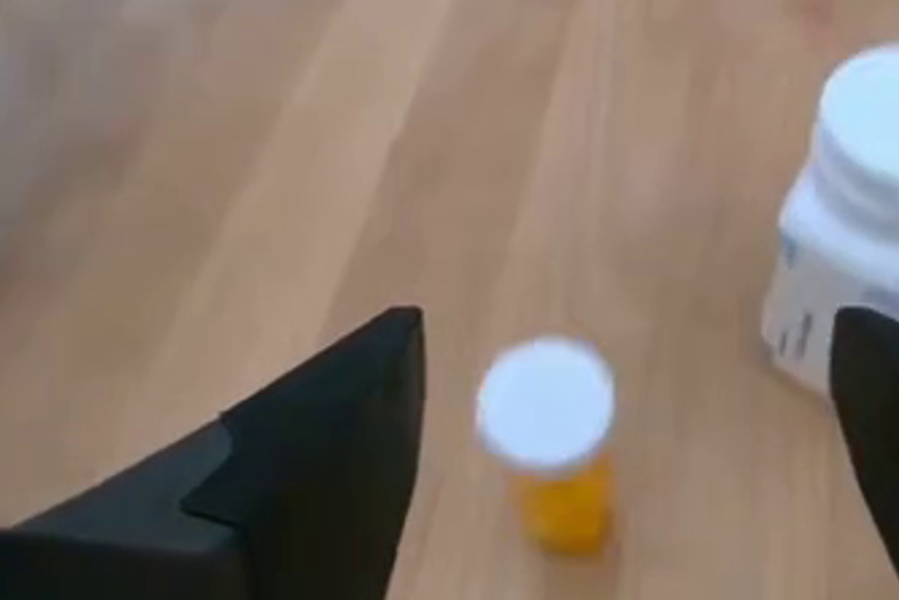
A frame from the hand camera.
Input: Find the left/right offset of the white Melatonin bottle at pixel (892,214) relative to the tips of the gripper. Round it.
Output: 0.06 m right.
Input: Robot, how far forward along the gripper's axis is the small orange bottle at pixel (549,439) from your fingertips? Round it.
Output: Approximately 0.04 m.
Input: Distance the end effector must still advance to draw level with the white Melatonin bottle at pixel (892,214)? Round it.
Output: Approximately 0.06 m.
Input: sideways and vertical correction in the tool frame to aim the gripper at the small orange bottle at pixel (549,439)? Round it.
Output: 0.01 m left, 0.04 m down.
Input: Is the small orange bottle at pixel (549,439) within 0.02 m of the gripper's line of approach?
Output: Nope.
